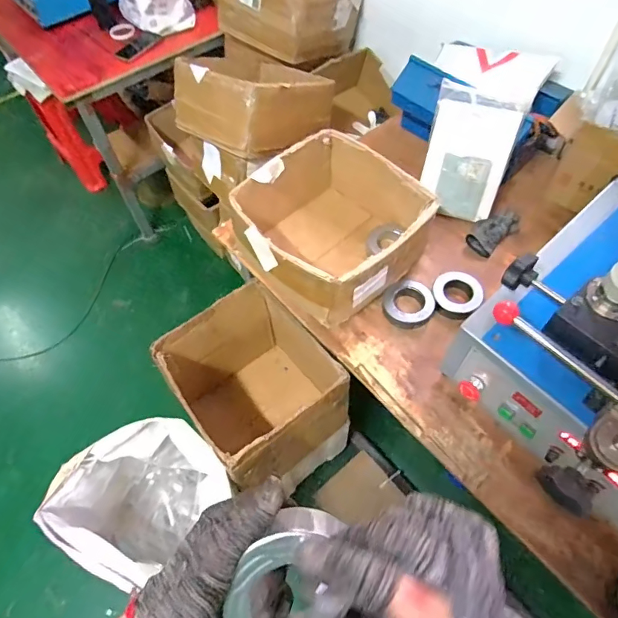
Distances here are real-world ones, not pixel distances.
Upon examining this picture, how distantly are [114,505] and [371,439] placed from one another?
76.0 cm

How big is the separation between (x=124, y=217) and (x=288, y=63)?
1.296 metres

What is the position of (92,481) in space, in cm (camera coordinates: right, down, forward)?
(-45.9, 36.6, 93.8)

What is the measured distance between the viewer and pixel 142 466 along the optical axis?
43.81 inches

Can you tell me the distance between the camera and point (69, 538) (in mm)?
800

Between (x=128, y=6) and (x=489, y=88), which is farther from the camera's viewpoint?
(x=128, y=6)

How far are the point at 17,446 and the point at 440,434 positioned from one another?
1369 mm

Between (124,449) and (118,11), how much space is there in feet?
4.868

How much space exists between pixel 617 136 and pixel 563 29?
447mm

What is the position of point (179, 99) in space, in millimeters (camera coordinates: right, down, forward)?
(-337, -545, 1158)

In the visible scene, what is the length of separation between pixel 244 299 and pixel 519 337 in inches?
22.88

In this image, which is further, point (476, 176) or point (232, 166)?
point (232, 166)

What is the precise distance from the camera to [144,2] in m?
1.430

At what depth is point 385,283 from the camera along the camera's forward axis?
93.4 cm

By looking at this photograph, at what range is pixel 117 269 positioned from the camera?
6.088 ft

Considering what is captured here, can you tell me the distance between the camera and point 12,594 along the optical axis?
1263 mm

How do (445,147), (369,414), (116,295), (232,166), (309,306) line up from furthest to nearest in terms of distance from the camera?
(116,295)
(369,414)
(232,166)
(445,147)
(309,306)

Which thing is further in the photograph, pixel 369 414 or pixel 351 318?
pixel 369 414

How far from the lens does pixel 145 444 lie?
3.152ft

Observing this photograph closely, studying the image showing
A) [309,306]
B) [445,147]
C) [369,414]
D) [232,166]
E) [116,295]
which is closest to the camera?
[309,306]

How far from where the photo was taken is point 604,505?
0.692 metres

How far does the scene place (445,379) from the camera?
0.864m

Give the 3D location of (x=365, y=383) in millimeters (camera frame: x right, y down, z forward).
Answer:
(111, 147, 883)
